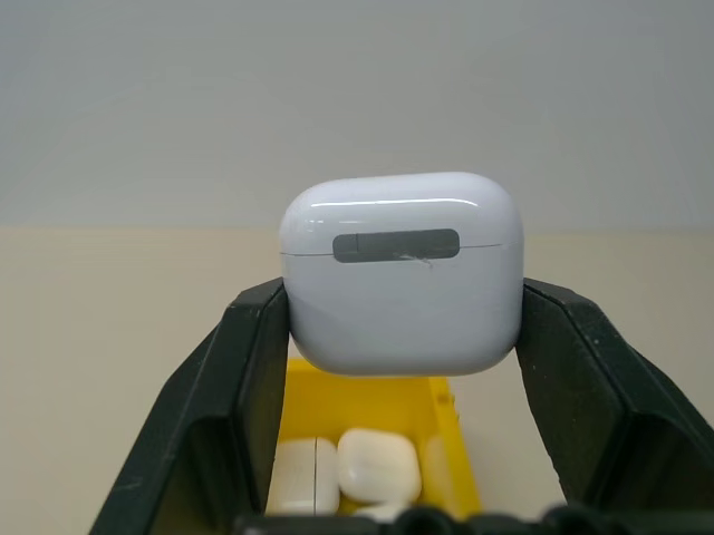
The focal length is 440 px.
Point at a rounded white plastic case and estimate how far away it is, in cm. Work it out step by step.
Position in the image: (403, 266)
Opposite edges: (283, 276), (522, 272)
Apparent size = √((522 - 283)² + (276 - 272)²) = 239 px
Real size ≈ 4.7 cm
Distance = focal length · real size / apparent size = 440 · 4.7 / 239 = 8.7 cm
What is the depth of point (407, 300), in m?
0.086
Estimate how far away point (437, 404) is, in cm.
24.5
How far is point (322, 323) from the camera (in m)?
0.089
